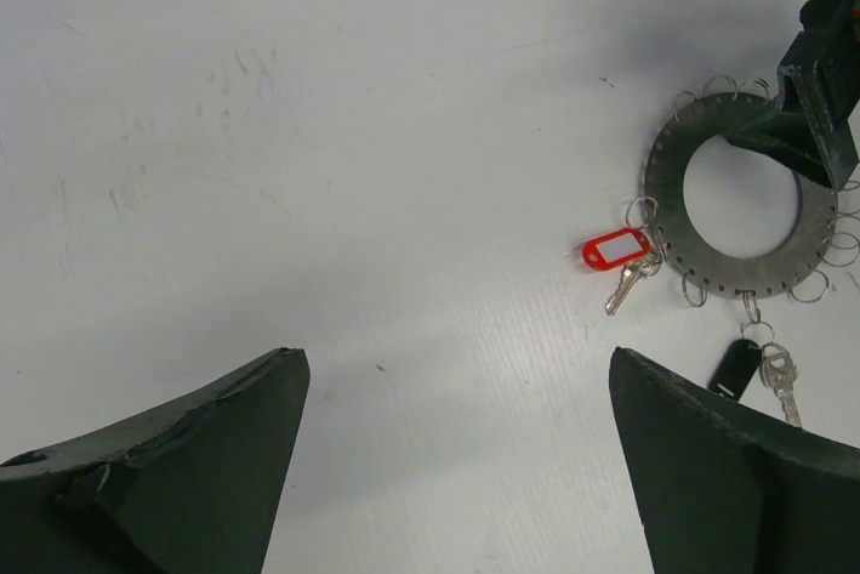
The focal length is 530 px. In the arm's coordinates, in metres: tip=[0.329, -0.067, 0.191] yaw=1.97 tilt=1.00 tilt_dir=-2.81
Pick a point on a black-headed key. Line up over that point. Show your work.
Black-headed key: at (734, 367)
Spot straight below the gripper: (427, 358)
Offset right in the picture ≈ 0.195 m
Offset up in the picture ≈ -0.005 m
Picture right, in the arm's axes = (cos(yaw), sin(yaw)) = (cos(1.97), sin(1.97)) = (-0.389, 0.921)
Picture up, in the arm's axes = (-sin(yaw), cos(yaw)) = (-0.921, -0.389)
Move = offset right × picture right + offset up × picture up = 0.195 × (-0.389, 0.921) + (-0.005) × (-0.921, -0.389) = (-0.071, 0.182) m
New position = tip + move = (0.329, -0.067) + (-0.071, 0.182) = (0.258, 0.115) m
Length of the move = √((-0.071)² + 0.182²) = 0.195 m
Already lined up (within 0.02 m)? 0.195 ≥ 0.02, so no
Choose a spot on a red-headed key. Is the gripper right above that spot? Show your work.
Red-headed key: at (616, 251)
Spot straight below the gripper: (427, 358)
Offset right in the picture ≈ 0.119 m
Offset up in the picture ≈ 0.067 m
Picture right, in the arm's axes = (cos(yaw), sin(yaw)) = (cos(1.97), sin(1.97)) = (-0.389, 0.921)
Picture up, in the arm's axes = (-sin(yaw), cos(yaw)) = (-0.921, -0.389)
Move = offset right × picture right + offset up × picture up = 0.119 × (-0.389, 0.921) + 0.067 × (-0.921, -0.389) = (-0.108, 0.084) m
New position = tip + move = (0.329, -0.067) + (-0.108, 0.084) = (0.221, 0.017) m
Length of the move = √((-0.108)² + 0.084²) = 0.137 m
Lined up (within 0.02 m)? 0.137 ≥ 0.02, so no
